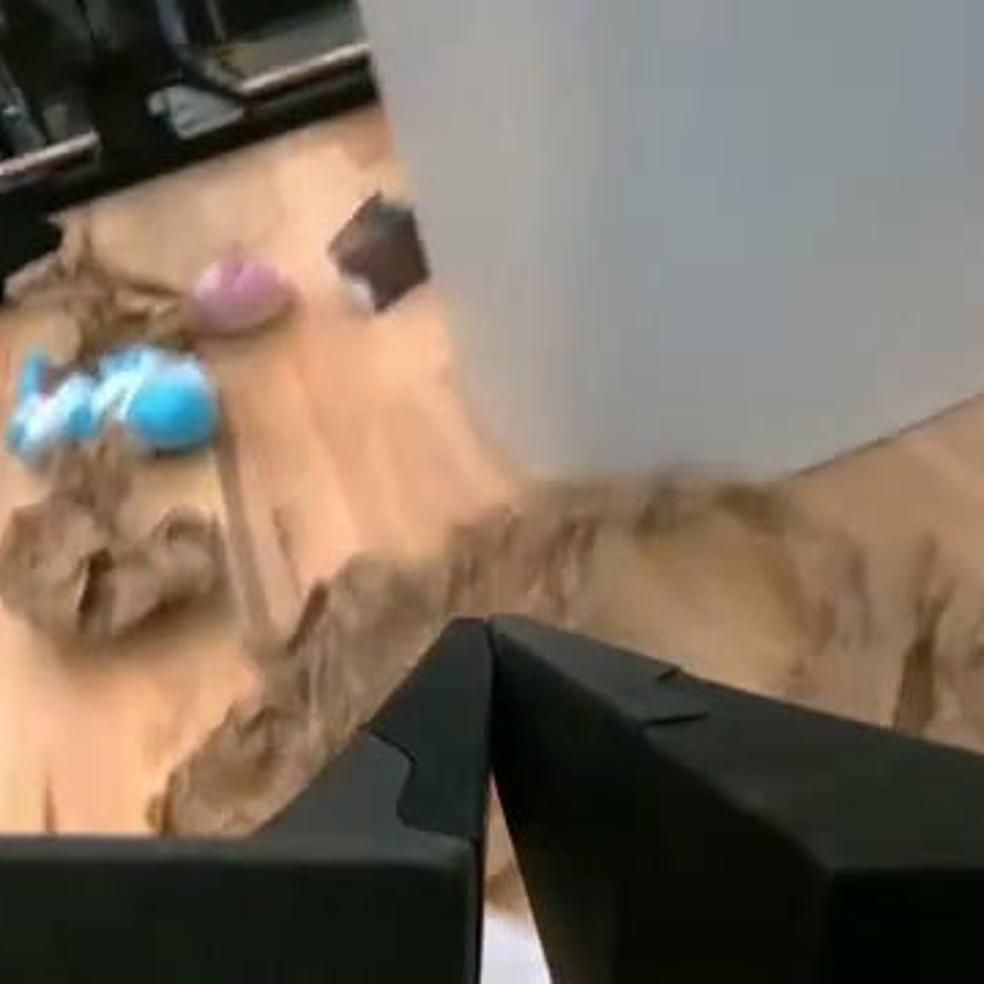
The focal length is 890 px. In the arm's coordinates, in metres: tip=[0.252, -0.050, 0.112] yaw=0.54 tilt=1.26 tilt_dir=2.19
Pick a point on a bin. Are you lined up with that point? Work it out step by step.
Bin: at (725, 261)
Spot straight below the gripper: below the picture
Gap right in the picture: about 0.067 m
Gap up in the picture: about 0.139 m
Picture right, in the arm's axes = (cos(yaw), sin(yaw)) = (cos(0.54), sin(0.54)) = (0.858, 0.514)
Picture up, in the arm's axes = (-sin(yaw), cos(yaw)) = (-0.514, 0.858)
Move = gap right * picture right + gap up * picture up = 0.067 * (0.858, 0.514) + 0.139 * (-0.514, 0.858) = (-0.014, 0.154) m
New position = tip + move = (0.252, -0.050) + (-0.014, 0.154) = (0.238, 0.104) m
Distance to move = sqrt((-0.014)^2 + 0.154^2) = 0.155 m
Lined up (within 0.02 m)? 0.155 >= 0.02, so no
